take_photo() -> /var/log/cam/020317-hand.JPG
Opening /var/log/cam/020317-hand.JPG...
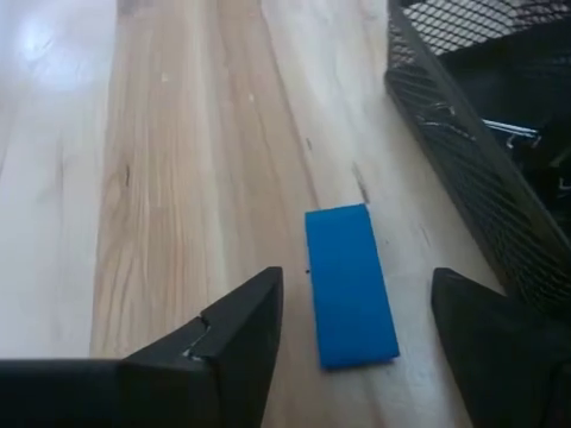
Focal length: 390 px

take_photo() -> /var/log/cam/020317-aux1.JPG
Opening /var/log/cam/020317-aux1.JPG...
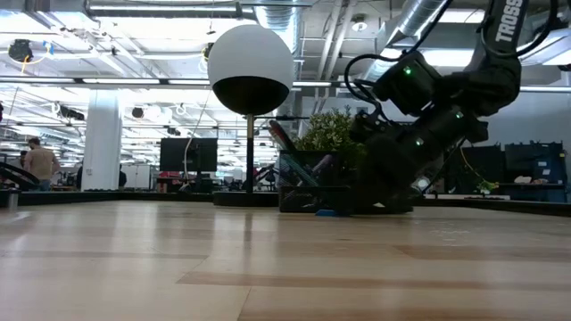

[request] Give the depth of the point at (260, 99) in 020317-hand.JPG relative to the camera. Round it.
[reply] ~16 centimetres.
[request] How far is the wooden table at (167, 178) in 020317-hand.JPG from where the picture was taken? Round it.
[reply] ~15 centimetres.
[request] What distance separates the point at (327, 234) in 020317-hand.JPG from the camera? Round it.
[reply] ~12 centimetres.
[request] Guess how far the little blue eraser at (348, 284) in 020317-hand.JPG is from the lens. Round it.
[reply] ~11 centimetres.
